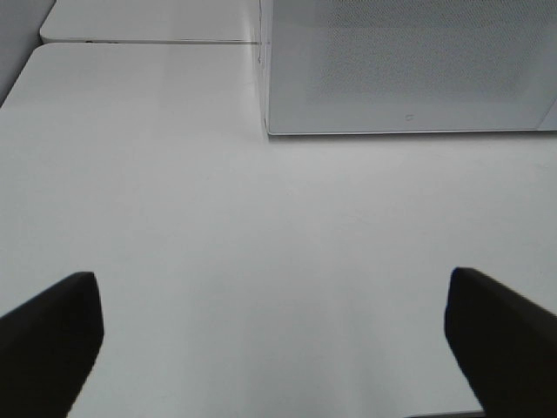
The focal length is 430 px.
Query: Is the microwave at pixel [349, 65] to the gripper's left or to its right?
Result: Right, no doubt.
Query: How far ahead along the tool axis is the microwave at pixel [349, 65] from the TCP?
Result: About 350 millimetres along the axis.
